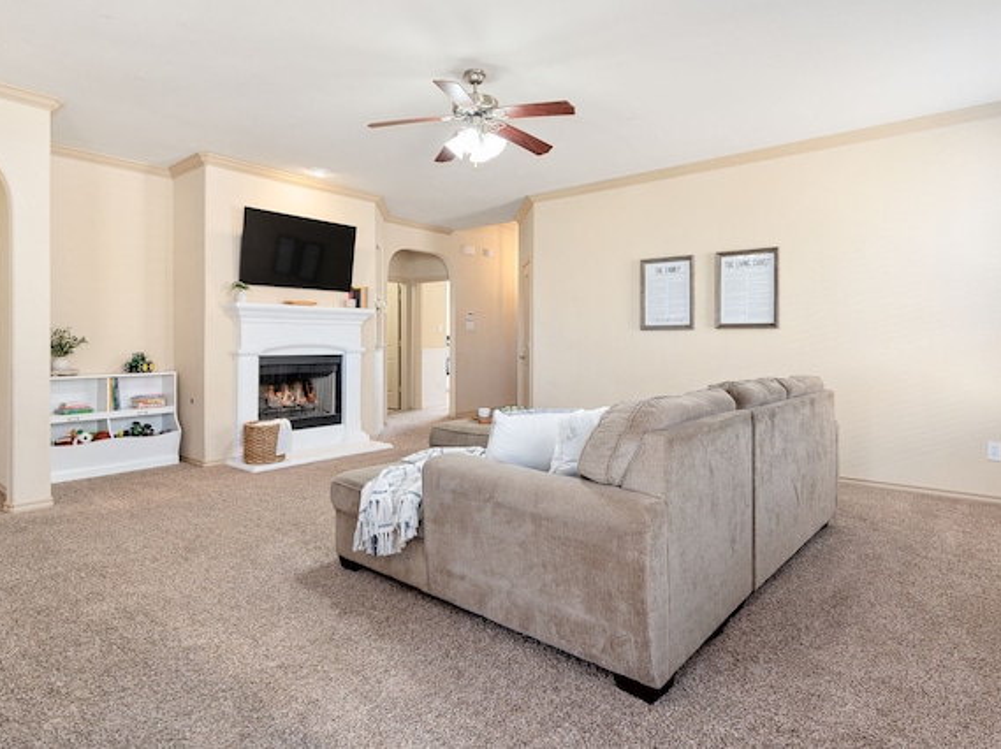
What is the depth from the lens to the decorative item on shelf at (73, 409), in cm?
443.0
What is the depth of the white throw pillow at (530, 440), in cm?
217.4
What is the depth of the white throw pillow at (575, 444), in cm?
202.0
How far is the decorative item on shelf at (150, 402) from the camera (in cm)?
482.0
